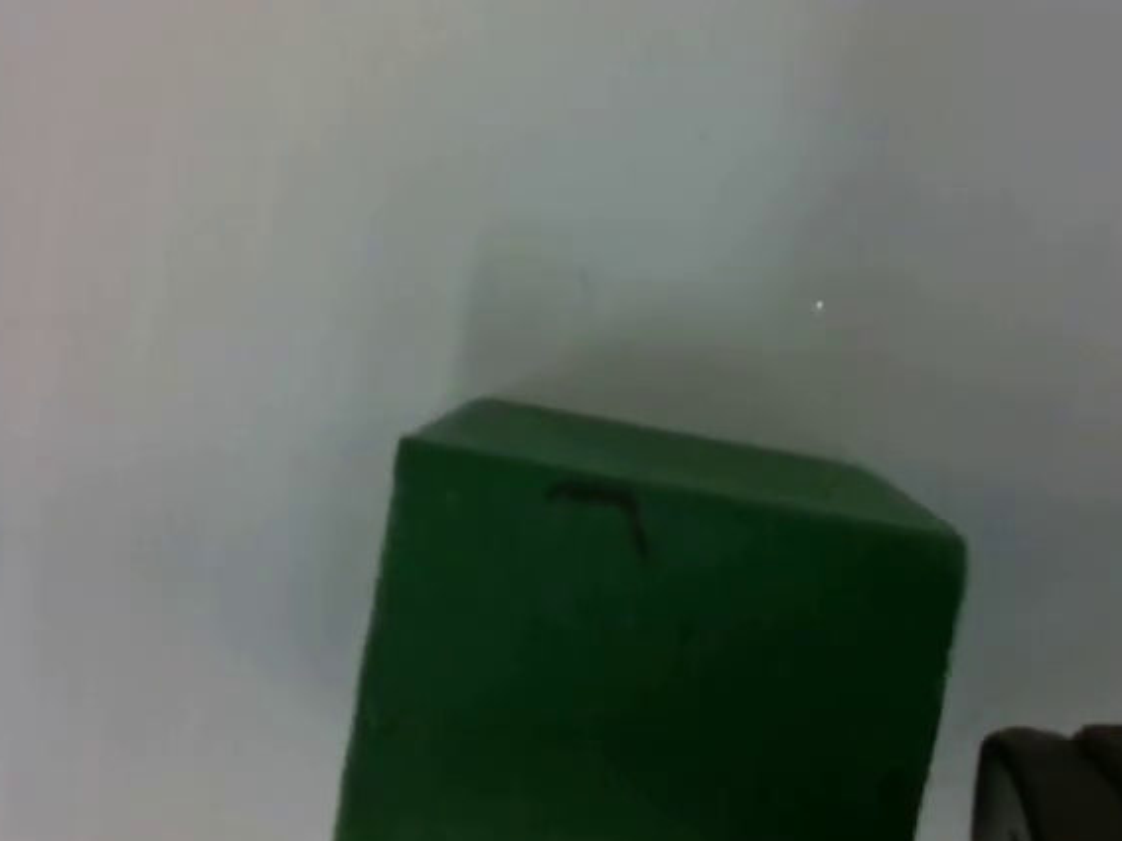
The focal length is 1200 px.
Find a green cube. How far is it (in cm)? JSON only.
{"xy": [646, 676], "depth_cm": 10.2}
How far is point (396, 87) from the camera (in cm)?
15.0
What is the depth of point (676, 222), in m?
0.150
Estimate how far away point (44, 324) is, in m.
0.155
